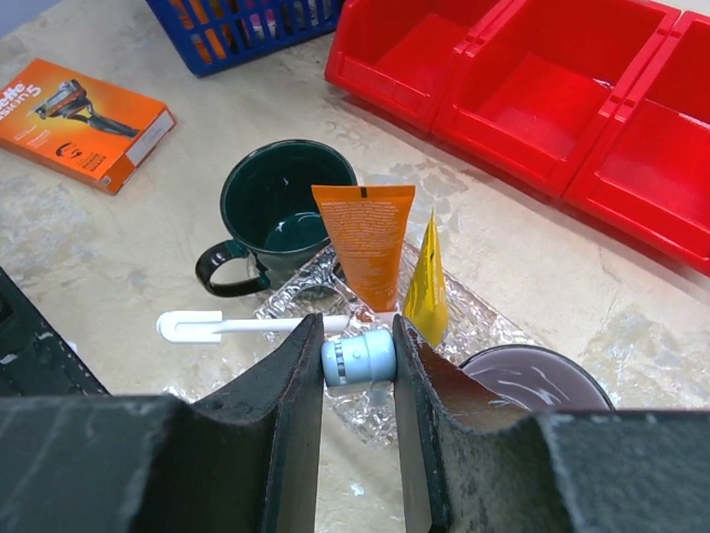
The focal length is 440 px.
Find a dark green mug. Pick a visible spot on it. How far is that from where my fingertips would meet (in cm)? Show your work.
Where the fingertips would meet: pixel (359, 325), depth ≈ 14.9 cm
Dark green mug: pixel (267, 204), depth ≈ 32.9 cm
Forward = object depth - fingertip depth = 32.9 - 14.9 = 18.0 cm
Right of the fingertips ≈ -7.1 cm
Down from the fingertips ≈ -6.9 cm
Total distance = √(forward² + right² + down²) = √(18.0² + (-7.1)² + (-6.9)²) = 20.5 cm
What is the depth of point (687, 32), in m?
0.342
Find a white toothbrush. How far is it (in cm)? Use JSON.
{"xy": [179, 327], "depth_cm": 20.2}
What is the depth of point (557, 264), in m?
0.341
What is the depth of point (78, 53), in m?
0.492
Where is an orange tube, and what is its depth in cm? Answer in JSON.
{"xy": [363, 217], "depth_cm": 20.8}
